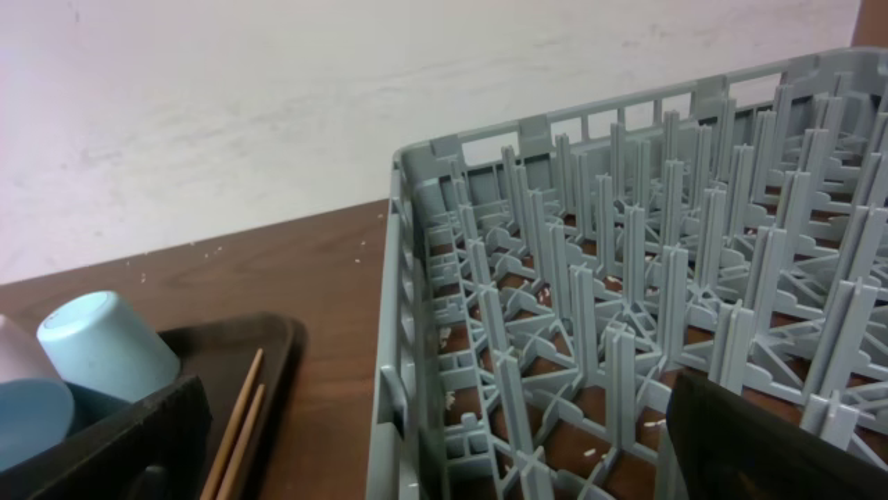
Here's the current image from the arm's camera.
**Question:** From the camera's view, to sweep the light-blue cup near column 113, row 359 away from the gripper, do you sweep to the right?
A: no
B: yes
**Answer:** A

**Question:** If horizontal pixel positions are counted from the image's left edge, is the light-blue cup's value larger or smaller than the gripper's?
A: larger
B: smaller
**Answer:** B

